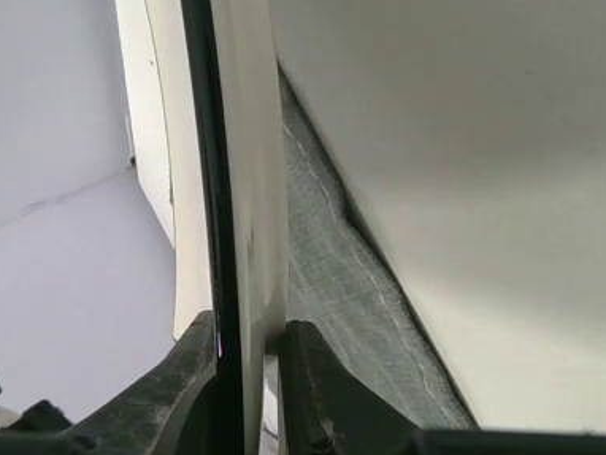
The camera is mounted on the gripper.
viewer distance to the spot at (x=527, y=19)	0.14 metres
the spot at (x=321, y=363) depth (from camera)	0.11 metres
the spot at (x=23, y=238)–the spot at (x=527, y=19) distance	1.00 metres
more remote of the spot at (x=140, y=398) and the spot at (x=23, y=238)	the spot at (x=23, y=238)
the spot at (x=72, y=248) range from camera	1.01 metres
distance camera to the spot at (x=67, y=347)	0.98 metres
